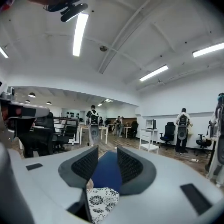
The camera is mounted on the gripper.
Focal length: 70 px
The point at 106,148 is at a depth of 221 centimetres.
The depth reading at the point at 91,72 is 262 centimetres.
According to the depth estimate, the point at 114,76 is 321 centimetres from the camera.
